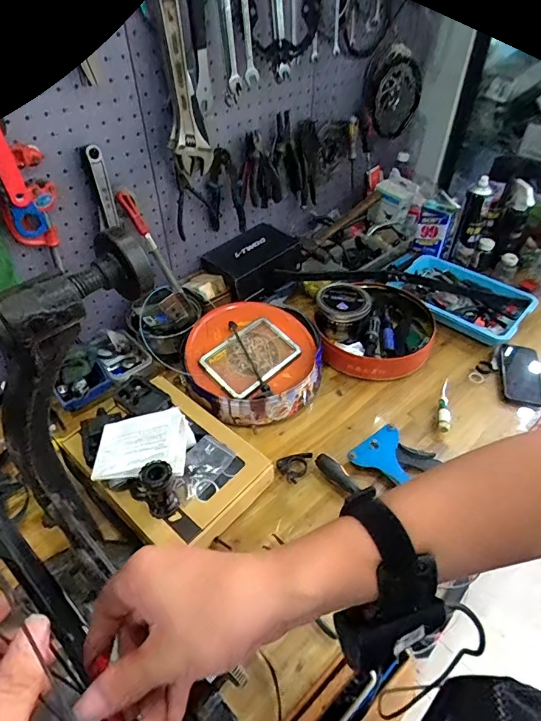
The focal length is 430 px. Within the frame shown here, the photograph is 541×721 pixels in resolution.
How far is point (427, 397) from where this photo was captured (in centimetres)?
95.5

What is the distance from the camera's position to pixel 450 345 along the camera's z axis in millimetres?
1014

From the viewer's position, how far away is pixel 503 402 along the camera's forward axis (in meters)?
0.94

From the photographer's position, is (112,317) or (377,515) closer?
(377,515)

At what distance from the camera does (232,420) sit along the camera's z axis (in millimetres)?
852

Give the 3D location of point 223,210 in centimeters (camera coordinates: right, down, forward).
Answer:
(-10.9, -35.3, 101.7)

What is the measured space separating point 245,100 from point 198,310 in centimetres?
44.9

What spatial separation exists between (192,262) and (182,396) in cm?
38.1

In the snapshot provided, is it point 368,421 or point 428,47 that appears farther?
point 428,47

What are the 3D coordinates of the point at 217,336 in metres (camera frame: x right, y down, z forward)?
(-0.112, -0.051, 0.912)

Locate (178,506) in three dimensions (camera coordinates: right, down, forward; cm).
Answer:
(-14.5, 23.0, 68.1)

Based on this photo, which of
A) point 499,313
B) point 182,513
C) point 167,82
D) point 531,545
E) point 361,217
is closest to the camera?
point 531,545

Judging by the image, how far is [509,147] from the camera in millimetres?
1108

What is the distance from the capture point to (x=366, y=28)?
95.2 centimetres

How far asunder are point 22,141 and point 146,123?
219 mm

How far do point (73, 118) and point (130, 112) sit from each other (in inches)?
3.99

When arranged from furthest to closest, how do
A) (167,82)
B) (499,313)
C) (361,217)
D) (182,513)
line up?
(361,217) > (499,313) > (167,82) > (182,513)

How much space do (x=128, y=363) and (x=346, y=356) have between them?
1.607ft

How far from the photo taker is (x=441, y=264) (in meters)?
1.20

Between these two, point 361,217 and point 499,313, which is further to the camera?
point 361,217

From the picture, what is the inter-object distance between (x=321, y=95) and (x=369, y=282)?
45.1 cm

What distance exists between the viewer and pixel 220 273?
1.03 m

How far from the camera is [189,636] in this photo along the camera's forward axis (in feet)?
0.75
